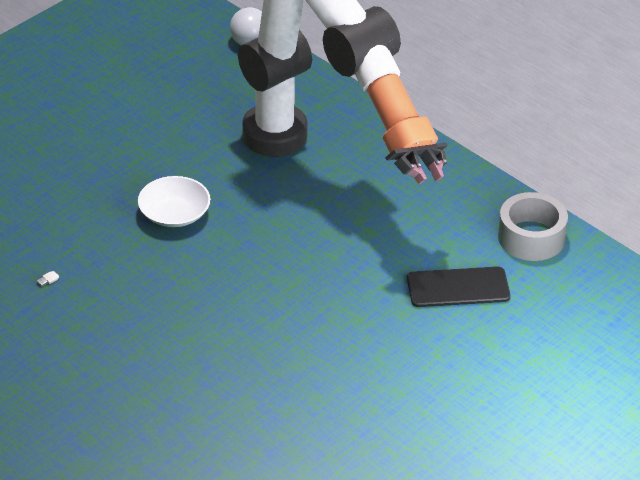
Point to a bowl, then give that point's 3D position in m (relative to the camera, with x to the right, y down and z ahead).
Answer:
(174,201), at (-0.225, -0.060, 3.436)

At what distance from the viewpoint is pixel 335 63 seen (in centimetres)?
329.5

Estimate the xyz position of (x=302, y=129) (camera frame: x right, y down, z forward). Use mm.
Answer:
(-28, -175, 3522)

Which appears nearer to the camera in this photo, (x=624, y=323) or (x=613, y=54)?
(x=624, y=323)

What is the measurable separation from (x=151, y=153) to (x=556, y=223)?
653 mm

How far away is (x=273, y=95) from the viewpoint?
11.360 ft

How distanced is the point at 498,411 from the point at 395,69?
52.8cm

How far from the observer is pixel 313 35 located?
17.121 ft

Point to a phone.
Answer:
[458, 286]

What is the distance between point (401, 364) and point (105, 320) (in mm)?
439

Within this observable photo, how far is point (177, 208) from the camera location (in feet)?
11.235

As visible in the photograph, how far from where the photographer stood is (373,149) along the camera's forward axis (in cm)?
354.1

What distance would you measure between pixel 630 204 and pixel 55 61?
1.579 metres

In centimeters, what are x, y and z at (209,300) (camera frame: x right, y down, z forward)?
(-16.3, 8.9, 328.2)

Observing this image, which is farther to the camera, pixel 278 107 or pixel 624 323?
pixel 278 107

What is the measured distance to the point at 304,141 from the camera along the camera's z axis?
3538 mm

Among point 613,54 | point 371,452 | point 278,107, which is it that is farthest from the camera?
point 613,54

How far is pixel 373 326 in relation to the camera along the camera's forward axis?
3.247 meters

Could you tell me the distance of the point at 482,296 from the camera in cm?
328.5
